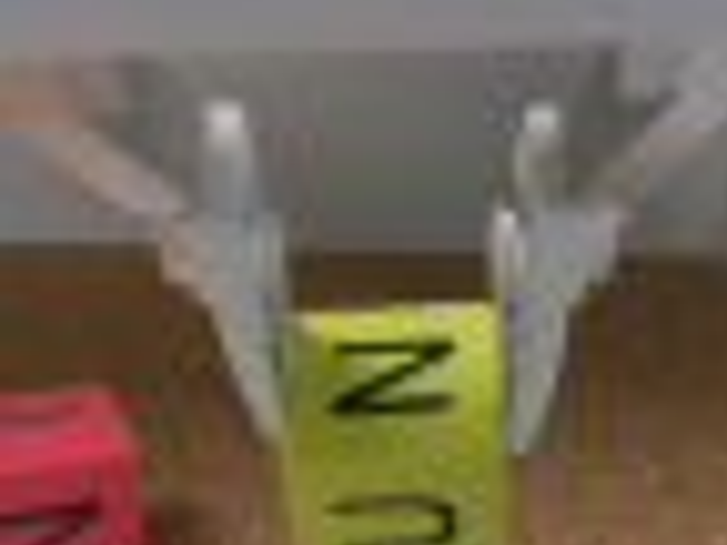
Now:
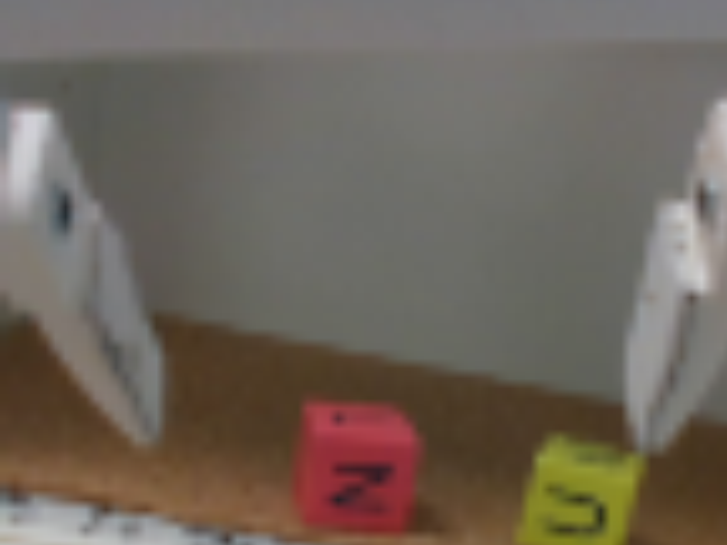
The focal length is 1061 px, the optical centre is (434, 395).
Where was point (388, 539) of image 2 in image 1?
out of view
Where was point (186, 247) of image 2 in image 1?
out of view
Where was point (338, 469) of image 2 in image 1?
[13, 521]
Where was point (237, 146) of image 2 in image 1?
out of view
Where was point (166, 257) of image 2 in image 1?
out of view
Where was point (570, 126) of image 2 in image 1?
out of view
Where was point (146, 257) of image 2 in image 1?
out of view
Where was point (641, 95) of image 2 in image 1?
out of view
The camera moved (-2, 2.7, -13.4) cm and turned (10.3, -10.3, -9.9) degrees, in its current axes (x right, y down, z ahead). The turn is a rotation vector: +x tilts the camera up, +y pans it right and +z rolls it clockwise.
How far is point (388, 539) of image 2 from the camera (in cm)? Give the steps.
Match in image 1: out of view, so can't triangulate
Estimated depth ≈ 35.5 cm
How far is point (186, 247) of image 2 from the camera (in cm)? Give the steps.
Match in image 1: out of view, so can't triangulate
Estimated depth ≈ 62.2 cm
